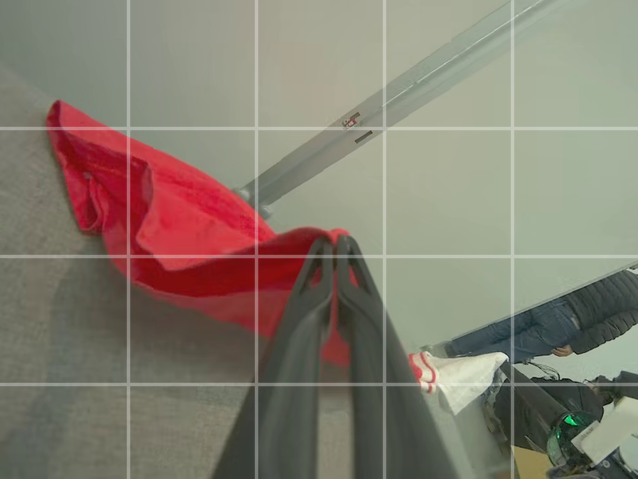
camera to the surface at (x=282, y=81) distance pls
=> 498 mm
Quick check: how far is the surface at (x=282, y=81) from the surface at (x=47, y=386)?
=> 476 mm
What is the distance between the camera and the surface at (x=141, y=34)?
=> 417 mm
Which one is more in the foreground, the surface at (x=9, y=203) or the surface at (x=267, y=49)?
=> the surface at (x=9, y=203)
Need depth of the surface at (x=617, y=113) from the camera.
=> 634 mm
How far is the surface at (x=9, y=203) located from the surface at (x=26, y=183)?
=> 20 mm
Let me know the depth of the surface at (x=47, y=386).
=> 145 mm
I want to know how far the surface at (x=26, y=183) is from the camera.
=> 185 mm
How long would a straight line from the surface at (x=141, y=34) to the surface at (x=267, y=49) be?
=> 167 mm
